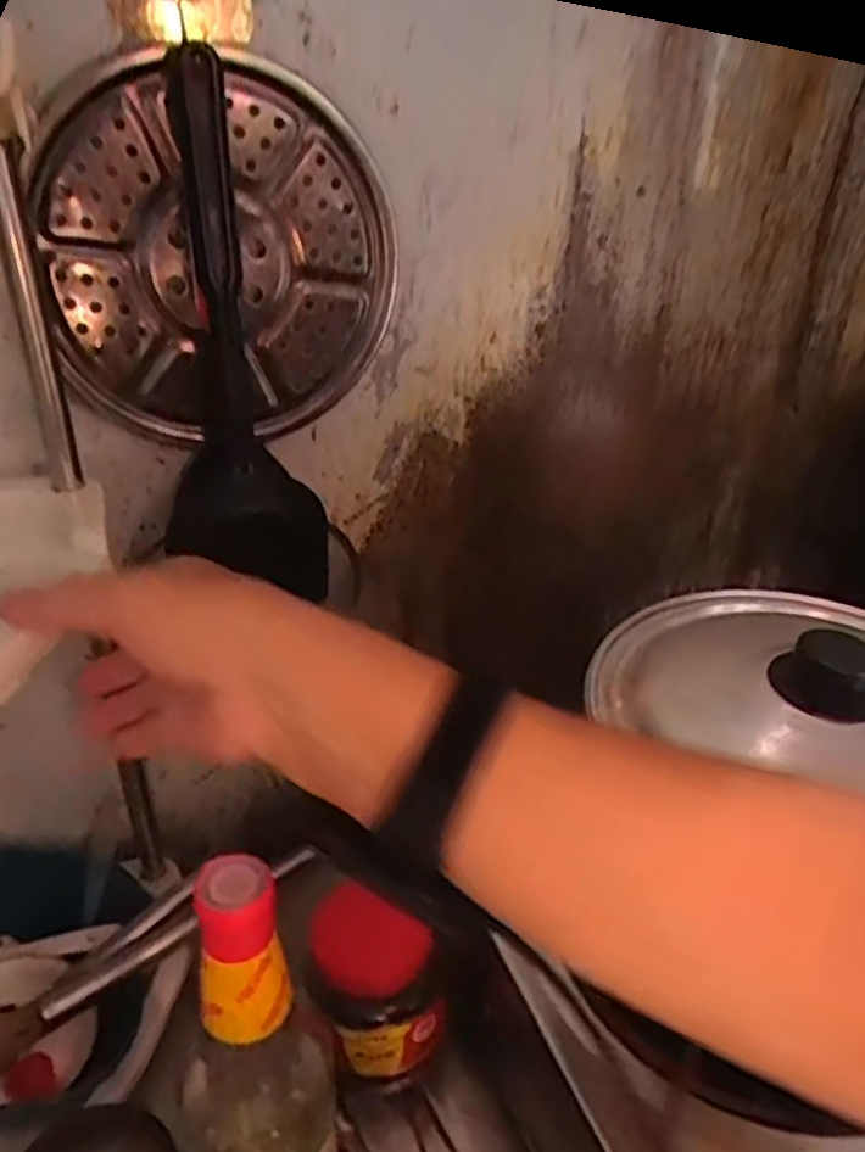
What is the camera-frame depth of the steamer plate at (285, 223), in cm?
42.8
